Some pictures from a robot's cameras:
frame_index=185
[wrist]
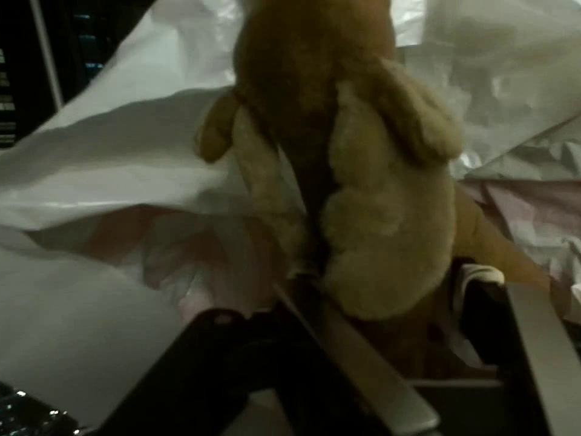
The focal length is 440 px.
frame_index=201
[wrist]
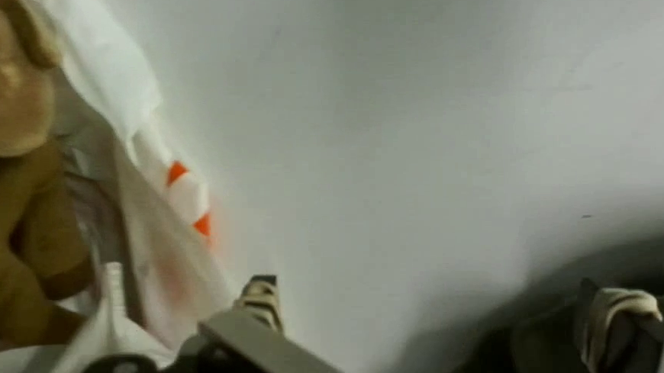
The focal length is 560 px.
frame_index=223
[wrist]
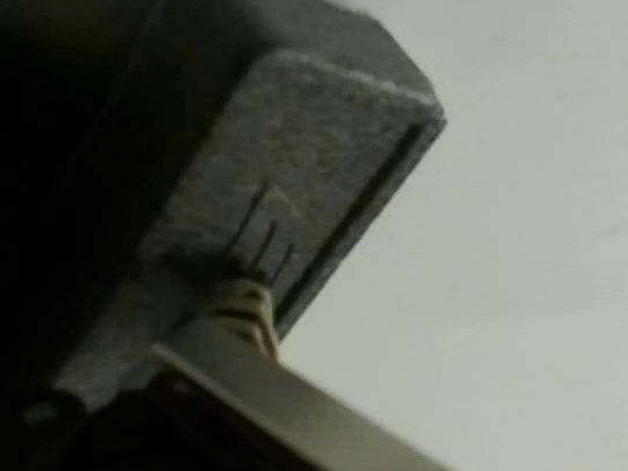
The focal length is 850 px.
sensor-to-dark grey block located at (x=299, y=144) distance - 14.0 cm
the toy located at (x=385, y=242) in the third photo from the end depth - 11.6 cm
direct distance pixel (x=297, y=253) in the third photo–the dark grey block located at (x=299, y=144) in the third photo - 2.6 cm
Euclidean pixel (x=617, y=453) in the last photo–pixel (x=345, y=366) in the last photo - 9.3 cm
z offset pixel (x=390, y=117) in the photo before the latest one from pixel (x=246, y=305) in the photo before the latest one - 11.1 cm
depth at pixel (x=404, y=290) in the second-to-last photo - 25.5 cm
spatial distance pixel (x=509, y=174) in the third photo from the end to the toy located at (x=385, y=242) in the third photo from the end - 9.3 cm
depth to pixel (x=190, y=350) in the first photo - 10.1 cm
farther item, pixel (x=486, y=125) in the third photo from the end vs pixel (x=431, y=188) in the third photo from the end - pixel (x=486, y=125) in the third photo from the end
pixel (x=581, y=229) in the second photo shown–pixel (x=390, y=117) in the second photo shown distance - 9.0 cm
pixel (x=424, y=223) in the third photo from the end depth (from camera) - 11.6 cm
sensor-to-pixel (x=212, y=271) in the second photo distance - 26.7 cm
